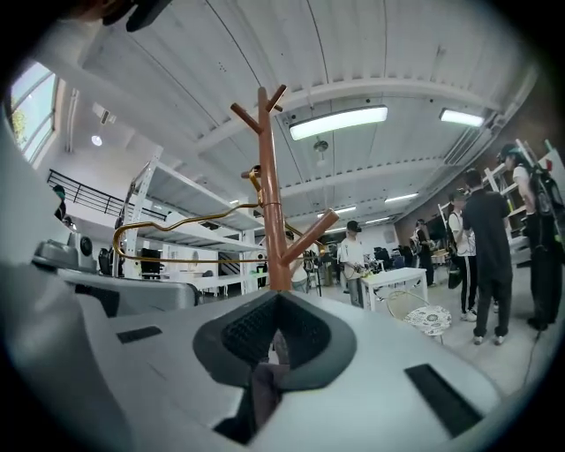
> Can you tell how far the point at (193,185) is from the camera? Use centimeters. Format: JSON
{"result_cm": 106.4}
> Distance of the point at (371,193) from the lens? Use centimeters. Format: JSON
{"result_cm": 371.7}
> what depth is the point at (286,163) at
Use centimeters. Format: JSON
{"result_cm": 242.3}
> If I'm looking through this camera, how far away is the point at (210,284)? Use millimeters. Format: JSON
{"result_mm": 1005}
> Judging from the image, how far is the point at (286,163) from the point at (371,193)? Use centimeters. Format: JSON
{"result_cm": 301.2}
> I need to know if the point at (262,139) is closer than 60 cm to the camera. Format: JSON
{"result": true}
